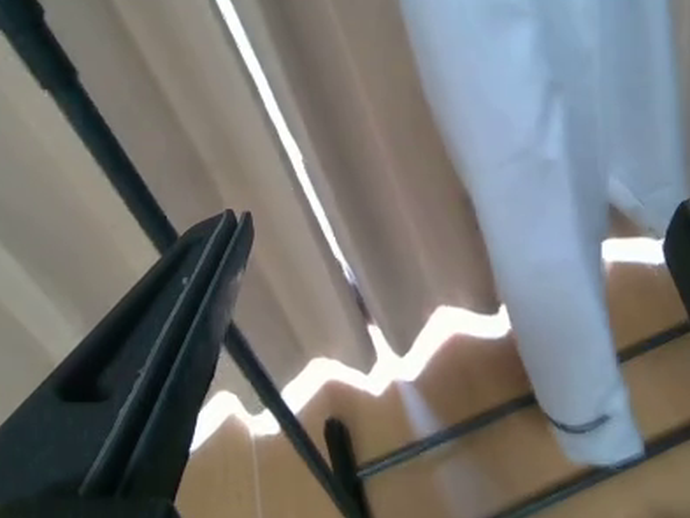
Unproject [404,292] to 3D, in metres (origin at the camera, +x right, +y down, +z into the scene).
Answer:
(0.097, 0.052, 0.909)

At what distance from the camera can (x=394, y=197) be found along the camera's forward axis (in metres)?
0.787

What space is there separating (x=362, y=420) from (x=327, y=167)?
45.4cm

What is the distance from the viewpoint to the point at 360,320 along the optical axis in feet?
3.057

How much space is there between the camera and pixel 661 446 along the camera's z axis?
2.511 ft

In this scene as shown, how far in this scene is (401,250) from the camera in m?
0.852

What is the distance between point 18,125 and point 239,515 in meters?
0.634

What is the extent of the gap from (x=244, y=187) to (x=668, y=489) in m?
0.695

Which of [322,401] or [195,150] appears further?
[322,401]

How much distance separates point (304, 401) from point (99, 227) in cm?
47.9

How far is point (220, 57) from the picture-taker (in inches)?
25.32

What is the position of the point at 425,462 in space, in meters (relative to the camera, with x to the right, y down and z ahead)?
(0.127, 0.315, 0.882)

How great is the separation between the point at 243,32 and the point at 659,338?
0.759m

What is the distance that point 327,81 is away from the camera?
67.1 cm

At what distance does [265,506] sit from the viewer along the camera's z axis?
3.009 ft

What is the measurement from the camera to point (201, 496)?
0.969 metres

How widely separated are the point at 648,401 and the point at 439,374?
33.7 cm

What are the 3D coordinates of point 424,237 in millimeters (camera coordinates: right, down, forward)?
(118, -33, 841)

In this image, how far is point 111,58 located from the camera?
640 millimetres

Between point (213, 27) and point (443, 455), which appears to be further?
point (443, 455)

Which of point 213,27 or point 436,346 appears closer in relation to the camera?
point 213,27
